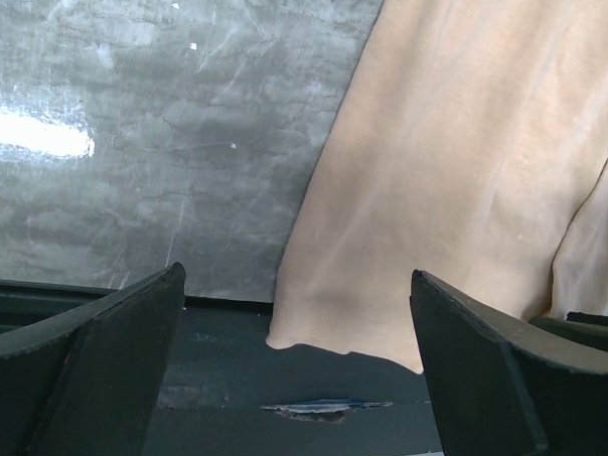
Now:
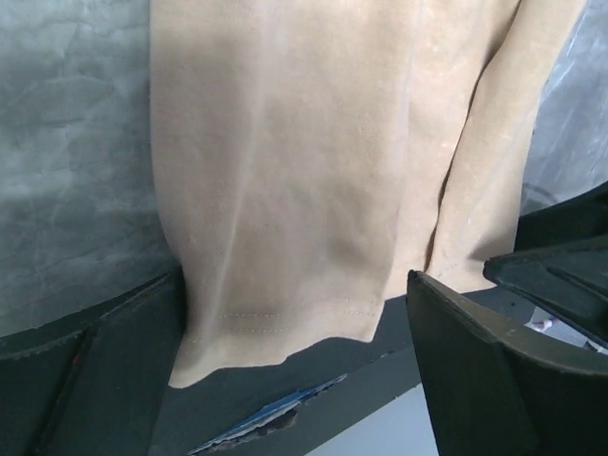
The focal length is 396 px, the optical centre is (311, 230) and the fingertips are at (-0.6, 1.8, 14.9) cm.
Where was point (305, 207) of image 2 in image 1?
[397, 247]
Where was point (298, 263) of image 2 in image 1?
[379, 285]
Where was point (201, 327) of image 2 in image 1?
[296, 297]
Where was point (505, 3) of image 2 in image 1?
[594, 141]
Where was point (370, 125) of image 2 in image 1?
[461, 203]
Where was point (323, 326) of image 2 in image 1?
[385, 347]
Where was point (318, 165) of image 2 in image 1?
[415, 220]
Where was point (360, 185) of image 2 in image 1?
[443, 244]
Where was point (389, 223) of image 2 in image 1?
[458, 280]
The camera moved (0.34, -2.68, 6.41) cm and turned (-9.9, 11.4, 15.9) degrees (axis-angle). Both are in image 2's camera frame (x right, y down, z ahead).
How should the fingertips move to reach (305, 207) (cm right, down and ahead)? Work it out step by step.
Same point in image 1: (397, 247)
Lens distortion: small
Without the rotation = (397, 247) rotated by (9.9, -11.4, -15.9) degrees = (310, 166)
Disparity in y = 166 - 207 = -41 px
Pixels from centre = 166 - 230 = -64 px
Depth = (focal length · move down - pixels from centre · move ahead) / disparity = (396 · (-2.68) - (-64) · 6.41) / (-41) = (-1061.28 - (-410.24)) / (-41) = -651.04 / (-41) = 15.9 cm
Right of the camera = (x - centre x) · depth / focal length = (305 - 311) · 15.9 / 396 = -0.2 cm
Down from the camera = (y - centre y) · depth / focal length = (207 - 230) · 15.9 / 396 = -0.9 cm
From the fingertips = (right, down, depth) - fingertips = (-0.2, -0.9, 15.9) - (-0.6, 1.8, 14.9) = (0.4, -2.7, 1.0) cm
Is that point where the fingertips would close? no
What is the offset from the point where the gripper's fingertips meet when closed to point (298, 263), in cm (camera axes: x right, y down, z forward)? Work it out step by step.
Same point in image 1: (379, 285)
Lens distortion: small
Without the rotation = (379, 285) rotated by (9.9, -11.4, -15.9) degrees = (303, 207)
Disparity in y = 207 - 263 = -56 px
Pixels from centre = 207 - 230 = -23 px
Depth = (focal length · move down - pixels from centre · move ahead) / disparity = (396 · (-2.68) - (-23) · 6.41) / (-56) = (-1061.28 - (-147.43)) / (-56) = -913.85 / (-56) = 16.3 cm
Right of the camera = (x - centre x) · depth / focal length = (298 - 311) · 16.3 / 396 = -0.5 cm
Down from the camera = (y - centre y) · depth / focal length = (263 - 230) · 16.3 / 396 = 1.4 cm
From the fingertips = (right, down, depth) - fingertips = (-0.5, 1.4, 16.3) - (-0.6, 1.8, 14.9) = (0.1, -0.4, 1.4) cm
Is that point where the fingertips would close? maybe
